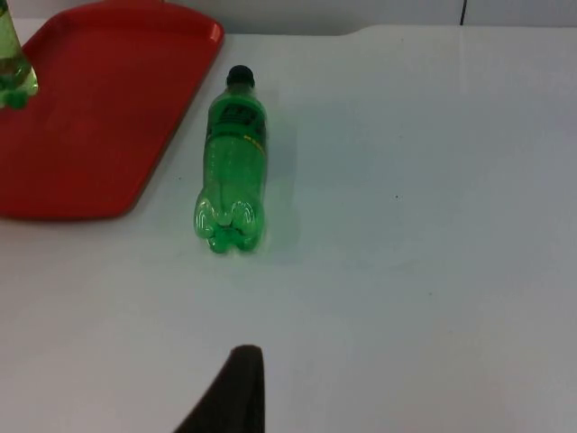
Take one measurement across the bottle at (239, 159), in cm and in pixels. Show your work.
True span ≈ 5.9 cm
Edges: (204, 158), (266, 160)
Span in pixels = √((266 − 204)² + (160 − 158)²) = 62 px
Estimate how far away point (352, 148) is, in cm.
57.7
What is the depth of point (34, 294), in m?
0.48
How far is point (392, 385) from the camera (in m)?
0.41
